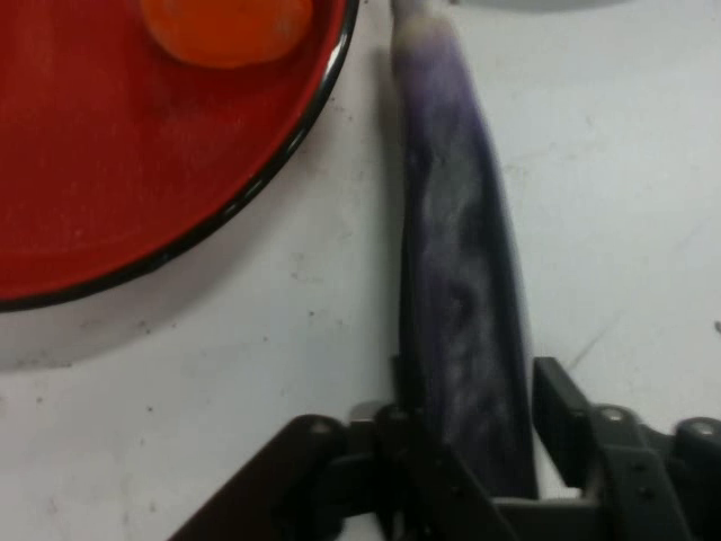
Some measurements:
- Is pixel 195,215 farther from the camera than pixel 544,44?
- No.
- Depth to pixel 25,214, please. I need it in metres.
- 0.261 meters.
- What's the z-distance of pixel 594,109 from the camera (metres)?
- 0.247 meters.
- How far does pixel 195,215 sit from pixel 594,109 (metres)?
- 0.146 meters.
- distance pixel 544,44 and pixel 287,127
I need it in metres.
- 0.105 meters.
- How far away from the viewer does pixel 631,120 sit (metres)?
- 0.245 meters.
